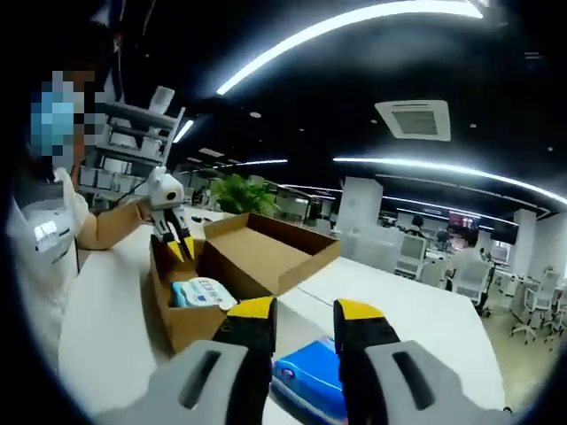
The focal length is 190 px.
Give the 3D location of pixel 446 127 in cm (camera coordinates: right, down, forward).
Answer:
(194.6, -117.3, 165.2)

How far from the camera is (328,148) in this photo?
4.035 meters

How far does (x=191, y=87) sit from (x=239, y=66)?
119.5cm

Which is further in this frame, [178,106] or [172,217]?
[178,106]

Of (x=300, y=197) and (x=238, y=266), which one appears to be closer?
(x=238, y=266)

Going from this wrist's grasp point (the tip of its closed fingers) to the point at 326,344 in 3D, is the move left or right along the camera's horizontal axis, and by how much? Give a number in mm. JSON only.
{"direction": "right", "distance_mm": 23}

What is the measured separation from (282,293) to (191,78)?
3.446m

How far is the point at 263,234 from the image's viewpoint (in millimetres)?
481

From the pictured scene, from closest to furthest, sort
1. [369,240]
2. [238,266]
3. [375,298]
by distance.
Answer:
[238,266]
[375,298]
[369,240]

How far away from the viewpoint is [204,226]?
1.431ft

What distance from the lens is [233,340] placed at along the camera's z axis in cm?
6.0

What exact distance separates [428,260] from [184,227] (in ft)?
9.689

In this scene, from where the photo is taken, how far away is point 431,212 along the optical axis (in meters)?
4.676

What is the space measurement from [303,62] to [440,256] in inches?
132.62

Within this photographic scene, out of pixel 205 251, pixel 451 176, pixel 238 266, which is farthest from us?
pixel 451 176

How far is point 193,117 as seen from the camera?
11.212 feet

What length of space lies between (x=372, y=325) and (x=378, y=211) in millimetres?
6183

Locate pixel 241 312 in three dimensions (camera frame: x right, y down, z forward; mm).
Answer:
(-29, 49, 82)

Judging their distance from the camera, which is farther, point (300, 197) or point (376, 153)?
point (300, 197)

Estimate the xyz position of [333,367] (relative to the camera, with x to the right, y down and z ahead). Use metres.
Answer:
(0.038, 0.165, 0.151)

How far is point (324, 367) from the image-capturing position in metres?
0.149

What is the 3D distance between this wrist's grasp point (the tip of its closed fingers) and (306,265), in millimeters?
146

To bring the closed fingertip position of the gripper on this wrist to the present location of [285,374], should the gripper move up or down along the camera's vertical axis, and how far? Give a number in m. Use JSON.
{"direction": "down", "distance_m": 0.108}

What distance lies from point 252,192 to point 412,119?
231.1cm

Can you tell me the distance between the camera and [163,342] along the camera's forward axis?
157 mm

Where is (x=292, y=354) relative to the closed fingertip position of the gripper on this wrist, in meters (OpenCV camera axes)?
(-0.018, 0.103, 0.042)

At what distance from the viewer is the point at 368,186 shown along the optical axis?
5.728 metres
